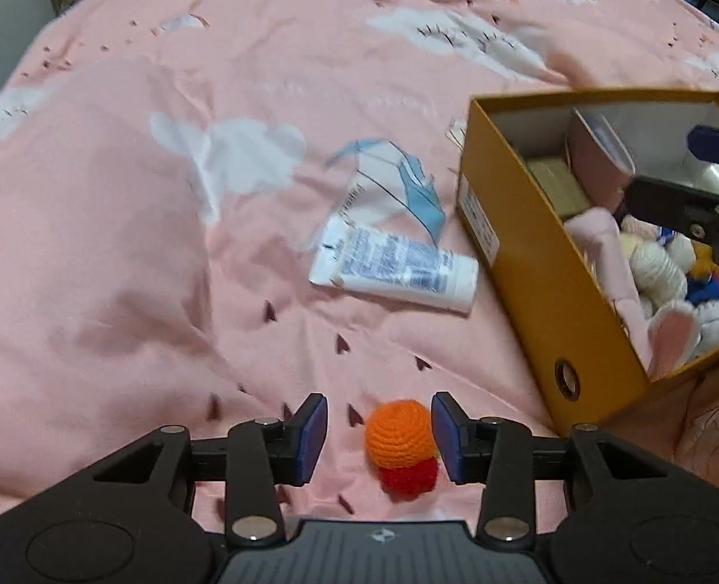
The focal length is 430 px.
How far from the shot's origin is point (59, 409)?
13.6cm

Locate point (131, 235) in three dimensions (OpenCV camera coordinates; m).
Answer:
(-0.129, -0.032, 0.217)

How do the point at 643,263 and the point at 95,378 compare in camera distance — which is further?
the point at 643,263

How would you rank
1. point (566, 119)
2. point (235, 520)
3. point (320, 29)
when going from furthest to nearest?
point (320, 29), point (566, 119), point (235, 520)

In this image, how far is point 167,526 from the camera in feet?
0.184

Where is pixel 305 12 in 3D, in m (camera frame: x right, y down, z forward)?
(-0.084, -0.410, 0.532)

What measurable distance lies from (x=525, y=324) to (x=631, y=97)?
221mm

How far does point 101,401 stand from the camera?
15.4 cm

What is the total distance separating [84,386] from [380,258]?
0.216 m

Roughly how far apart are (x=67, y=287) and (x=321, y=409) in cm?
13.9

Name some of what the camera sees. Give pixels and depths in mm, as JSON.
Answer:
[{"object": "crochet ball", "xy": [400, 435], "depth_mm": 236}, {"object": "bedspread", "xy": [121, 262], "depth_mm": 200}, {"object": "box", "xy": [547, 285], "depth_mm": 237}]

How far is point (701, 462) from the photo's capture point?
20.9 centimetres

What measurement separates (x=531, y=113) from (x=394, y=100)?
6.29 inches

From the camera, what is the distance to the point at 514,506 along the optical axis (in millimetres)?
64

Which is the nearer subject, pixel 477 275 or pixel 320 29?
pixel 477 275

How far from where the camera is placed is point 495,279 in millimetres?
315

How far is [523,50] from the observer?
0.470 meters

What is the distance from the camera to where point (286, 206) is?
1.082 feet
